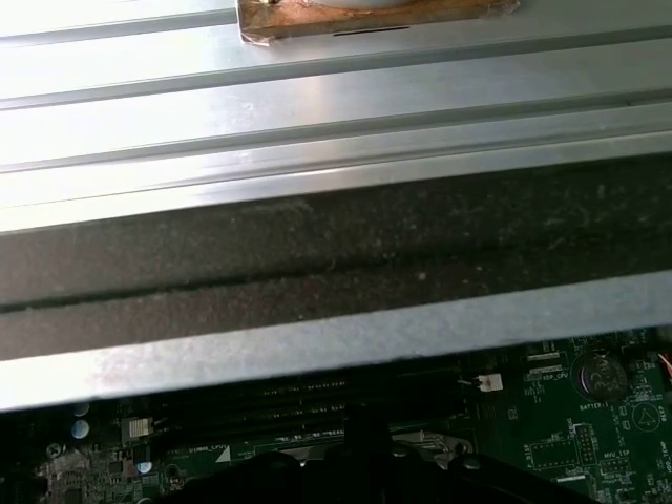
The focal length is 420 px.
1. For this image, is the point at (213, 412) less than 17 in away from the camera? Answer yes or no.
yes
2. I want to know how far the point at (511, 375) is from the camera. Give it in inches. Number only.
7.4
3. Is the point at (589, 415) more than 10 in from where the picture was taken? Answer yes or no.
no
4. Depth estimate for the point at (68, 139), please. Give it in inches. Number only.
9.1
